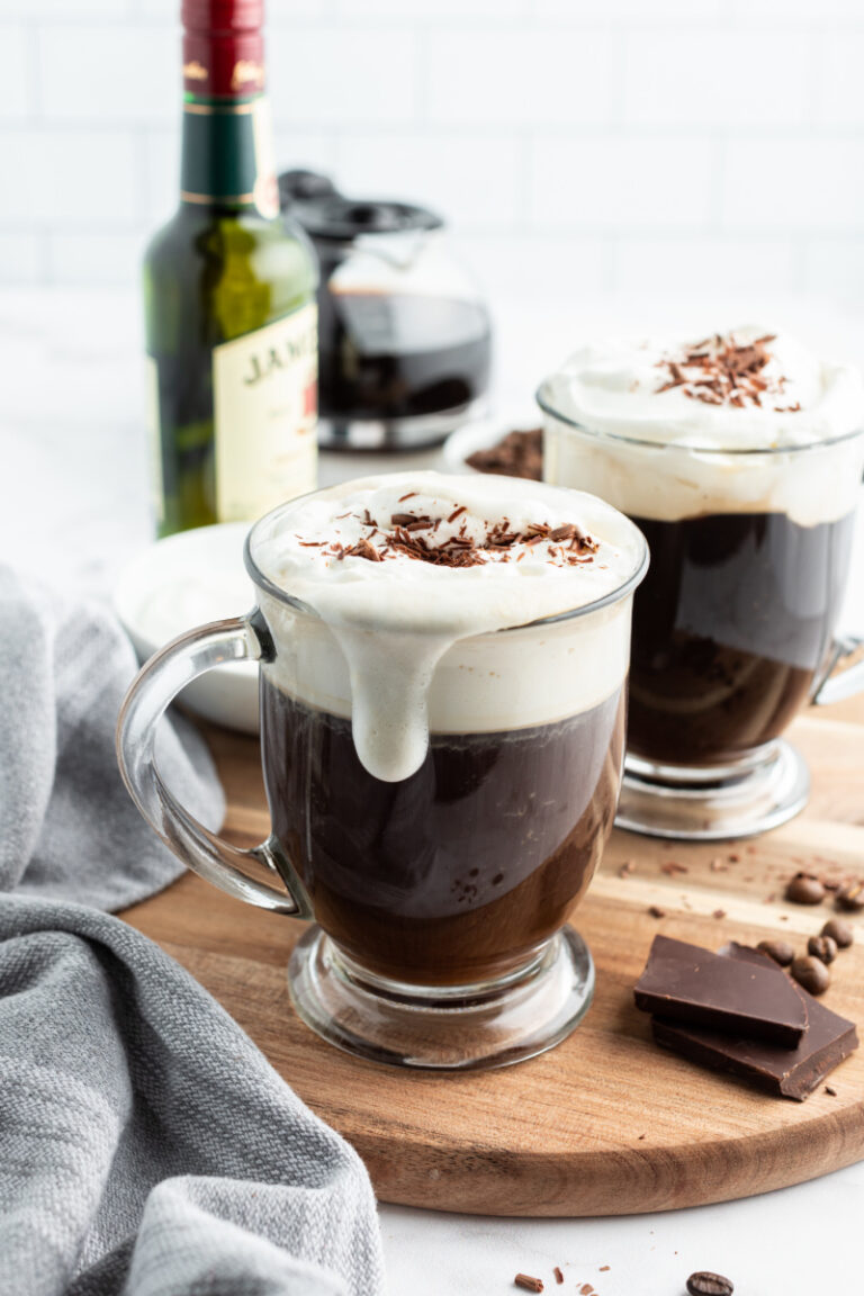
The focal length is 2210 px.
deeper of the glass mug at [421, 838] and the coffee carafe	The coffee carafe.
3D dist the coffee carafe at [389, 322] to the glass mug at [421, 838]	399 millimetres.
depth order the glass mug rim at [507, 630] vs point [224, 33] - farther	Point [224, 33].
